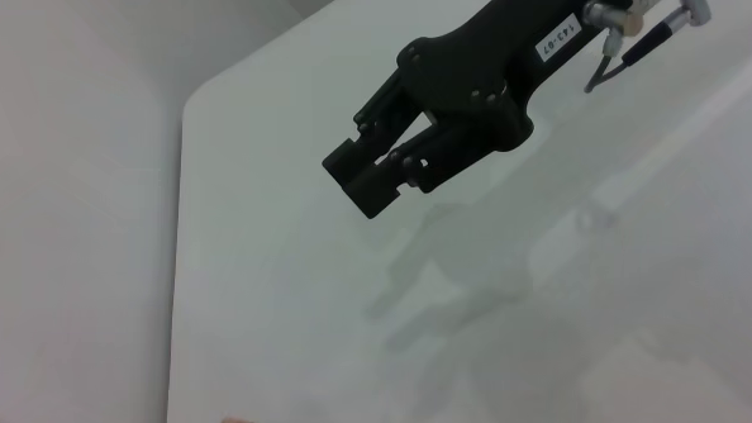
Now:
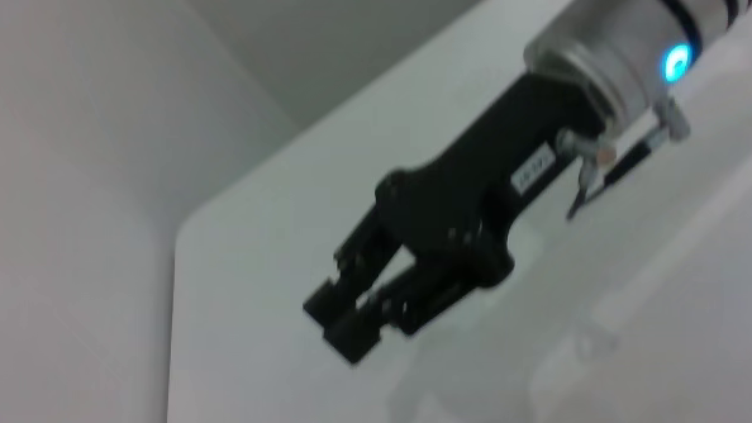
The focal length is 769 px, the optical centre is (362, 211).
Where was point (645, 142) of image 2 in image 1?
[666, 24]
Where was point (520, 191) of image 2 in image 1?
[544, 59]
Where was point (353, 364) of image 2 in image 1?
[369, 219]
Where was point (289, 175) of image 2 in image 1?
[296, 55]
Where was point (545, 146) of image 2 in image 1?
[571, 17]
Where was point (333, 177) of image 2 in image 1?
[342, 59]
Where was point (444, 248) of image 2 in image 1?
[467, 110]
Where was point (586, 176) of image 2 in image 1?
[612, 45]
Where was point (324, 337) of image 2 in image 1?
[343, 190]
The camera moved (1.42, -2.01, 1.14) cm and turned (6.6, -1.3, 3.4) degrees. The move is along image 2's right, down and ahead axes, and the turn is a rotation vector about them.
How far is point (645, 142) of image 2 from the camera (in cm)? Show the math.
In image 1: (666, 24)
Lens distortion: small
Without the rotation = (666, 24) rotated by (-6.6, 1.3, -3.4) degrees = (670, 97)
Parallax in y = 97 - 142 = -45 px
Pixels from centre = 97 - 211 = -114 px
Depth = (focal length × move down - pixels from centre × move ahead) / parallax = (769 × (-2.01) - (-114) × 1.14) / (-45) = (-1545.69 - (-129.96)) / (-45) = -1415.73 / (-45) = 31.5 cm
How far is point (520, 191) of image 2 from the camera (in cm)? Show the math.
In image 1: (544, 59)
Lens distortion: small
Without the rotation = (544, 59) rotated by (-6.6, 1.3, -3.4) degrees = (553, 138)
Parallax in y = 138 - 191 = -53 px
Pixels from centre = 138 - 211 = -73 px
Depth = (focal length × move down - pixels from centre × move ahead) / parallax = (769 × (-2.01) - (-73) × 1.14) / (-53) = (-1545.69 - (-83.22)) / (-53) = -1462.47 / (-53) = 27.6 cm
